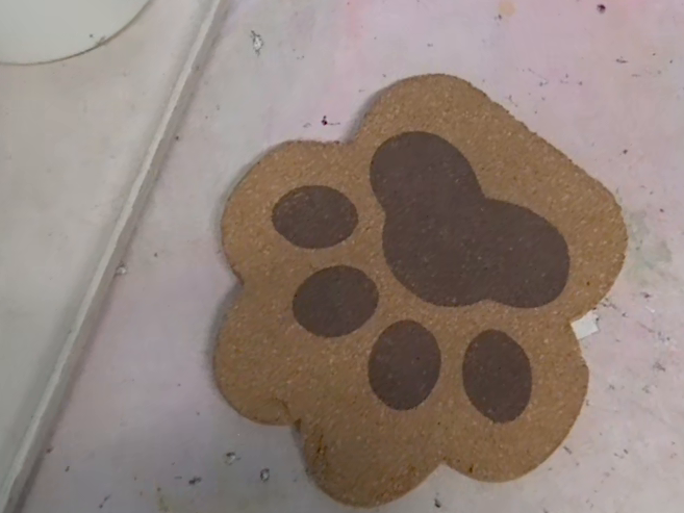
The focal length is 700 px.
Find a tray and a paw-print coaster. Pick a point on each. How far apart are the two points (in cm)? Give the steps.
Tray: pixel (11, 163), depth ≈ 21.5 cm
Paw-print coaster: pixel (422, 246), depth ≈ 21.2 cm
Gap in the image plane ≈ 12.8 cm
Depth gap = 21.5 - 21.2 = 0.3 cm
Straight-line distance = √(gap in the image plane² + depth gap²) = √(12.8² + 0.3²) = 12.8 cm
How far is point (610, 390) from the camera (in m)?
0.205
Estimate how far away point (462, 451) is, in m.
0.193
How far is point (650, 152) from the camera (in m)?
0.224
